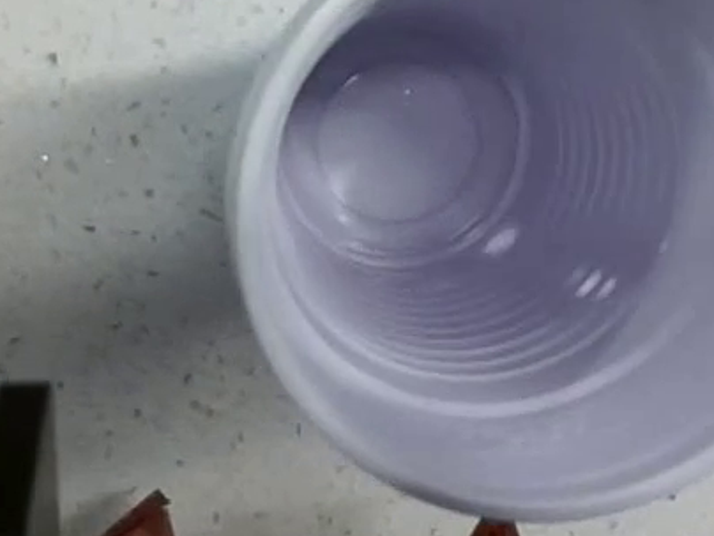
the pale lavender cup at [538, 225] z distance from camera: 306 mm
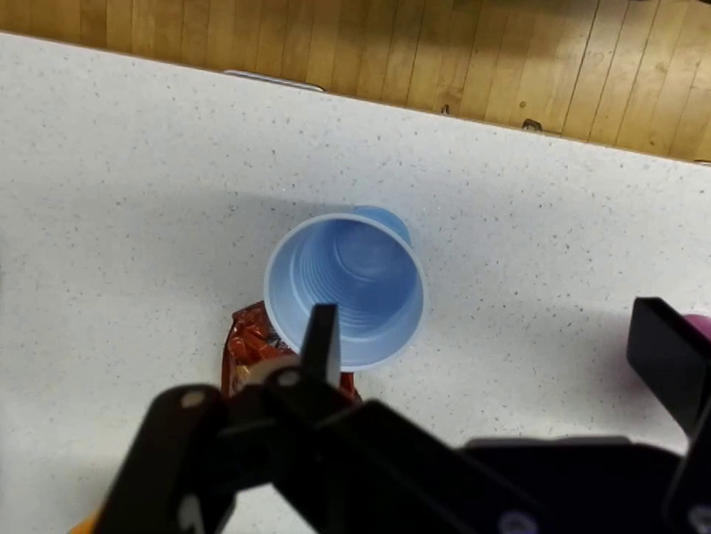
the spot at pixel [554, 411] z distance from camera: 433 mm
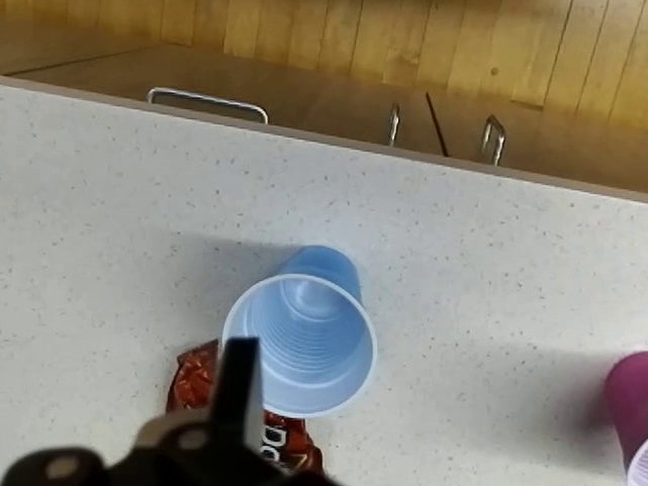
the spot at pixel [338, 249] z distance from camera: 542 mm
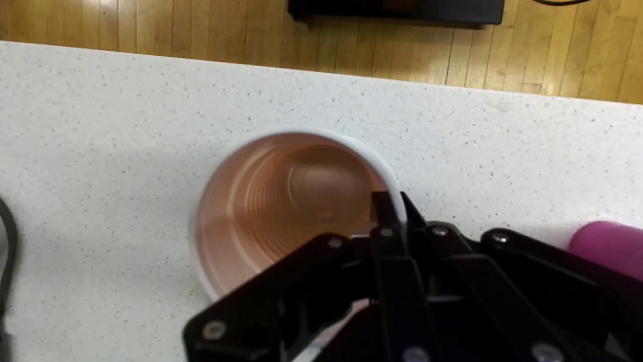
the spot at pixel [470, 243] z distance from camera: 127 mm
